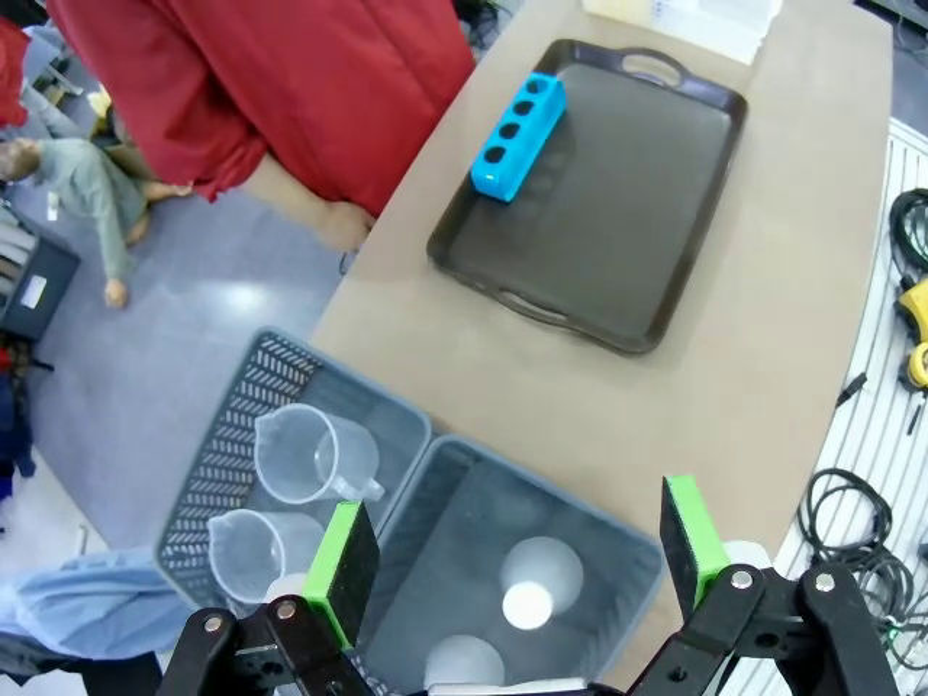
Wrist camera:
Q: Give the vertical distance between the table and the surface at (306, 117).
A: Measured up from the table, the surface at (306, 117) is at 12 cm.
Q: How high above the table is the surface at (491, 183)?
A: Measured up from the table, the surface at (491, 183) is at 5 cm.
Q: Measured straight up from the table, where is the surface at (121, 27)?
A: Measured up from the table, the surface at (121, 27) is at 36 cm.
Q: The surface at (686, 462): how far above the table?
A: The surface at (686, 462) is 0 cm above the table.
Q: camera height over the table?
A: The lens's height over the table is 56 cm.
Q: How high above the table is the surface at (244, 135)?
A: The surface at (244, 135) is 15 cm above the table.
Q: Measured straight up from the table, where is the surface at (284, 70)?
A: Relative to the table, the height of the surface at (284, 70) is 19 cm.
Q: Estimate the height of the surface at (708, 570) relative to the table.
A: Measured up from the table, the surface at (708, 570) is at 46 cm.
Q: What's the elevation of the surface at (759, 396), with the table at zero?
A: Relative to the table, the height of the surface at (759, 396) is 0 cm.
